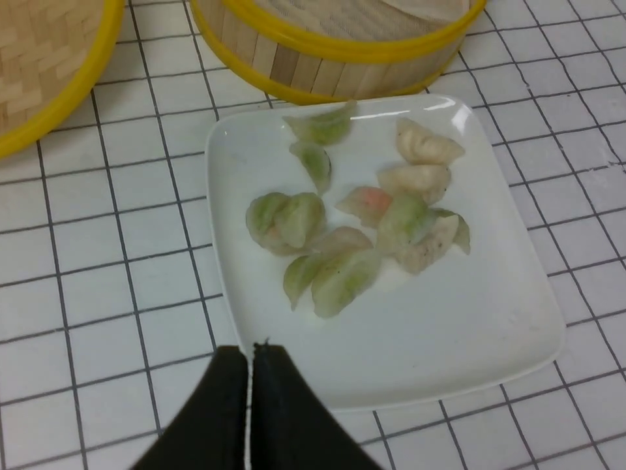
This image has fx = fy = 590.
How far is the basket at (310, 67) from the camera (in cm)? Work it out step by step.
Physical size ≈ 20.2 cm
Edge pixels: (214, 52), (456, 52)
Apparent size = 456 − 214 = 242 px
Distance = focal length × physical size / apparent size = 590 × 20.2 / 242 = 49.2 cm
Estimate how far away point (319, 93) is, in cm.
48.0
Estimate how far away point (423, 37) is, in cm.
45.1
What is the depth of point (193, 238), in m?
0.437
